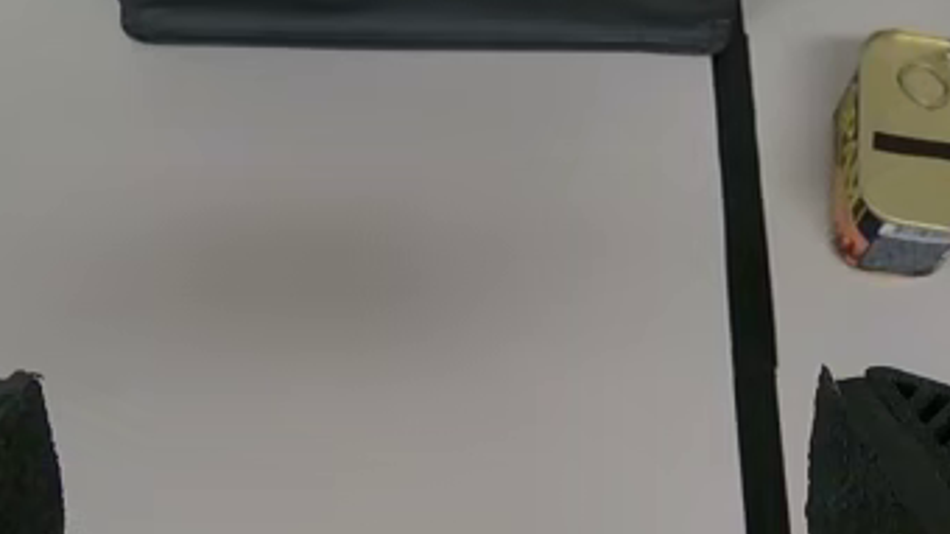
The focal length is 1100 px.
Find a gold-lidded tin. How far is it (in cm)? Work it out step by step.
Position in the image: (912, 121)
Edges: (912, 34), (912, 275)
Size in pixels = 275 - 34 = 241 px
Real size: about 10.7 cm
Depth = focal length * real size / size in pixels = 1100 * 10.7 / 241 = 48.8 cm
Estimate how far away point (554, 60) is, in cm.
53.4
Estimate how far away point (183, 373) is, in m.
0.464
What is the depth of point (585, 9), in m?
0.522
